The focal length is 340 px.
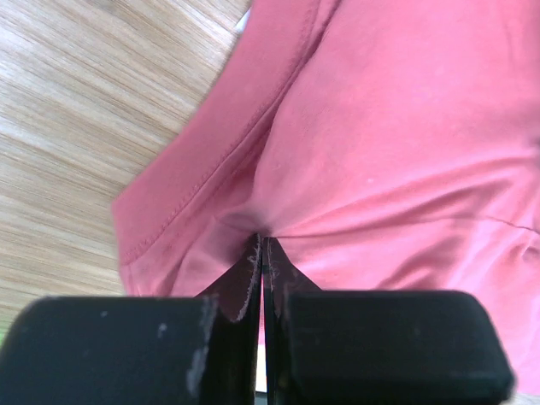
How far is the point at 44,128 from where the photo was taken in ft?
0.36

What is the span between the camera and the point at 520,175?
0.587ft

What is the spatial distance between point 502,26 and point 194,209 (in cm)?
15.2

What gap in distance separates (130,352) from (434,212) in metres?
0.17

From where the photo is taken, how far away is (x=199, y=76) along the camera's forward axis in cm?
11.7

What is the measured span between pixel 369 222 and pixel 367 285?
4.1cm

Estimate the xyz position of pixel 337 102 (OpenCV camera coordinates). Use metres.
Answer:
(0.027, -0.040, 0.133)

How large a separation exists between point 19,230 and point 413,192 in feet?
0.55

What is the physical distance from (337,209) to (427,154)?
0.05 m

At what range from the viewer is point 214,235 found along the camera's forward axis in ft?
0.46

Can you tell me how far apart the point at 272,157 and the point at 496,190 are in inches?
5.14

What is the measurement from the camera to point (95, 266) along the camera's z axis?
138mm

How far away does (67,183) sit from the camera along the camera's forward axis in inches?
4.72

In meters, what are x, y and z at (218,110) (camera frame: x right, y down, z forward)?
(-0.019, -0.034, 0.124)

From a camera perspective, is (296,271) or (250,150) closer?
(296,271)

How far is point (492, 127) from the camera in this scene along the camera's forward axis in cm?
16.1

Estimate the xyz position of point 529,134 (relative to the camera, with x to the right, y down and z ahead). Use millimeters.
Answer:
(133, -35, 169)

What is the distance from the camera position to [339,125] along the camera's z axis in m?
0.14

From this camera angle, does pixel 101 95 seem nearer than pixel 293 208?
Yes

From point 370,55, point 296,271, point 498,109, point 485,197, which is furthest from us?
point 485,197

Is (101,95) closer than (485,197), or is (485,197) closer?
(101,95)

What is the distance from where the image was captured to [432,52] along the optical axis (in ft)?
0.45

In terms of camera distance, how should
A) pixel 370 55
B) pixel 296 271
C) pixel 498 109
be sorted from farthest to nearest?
1. pixel 498 109
2. pixel 370 55
3. pixel 296 271
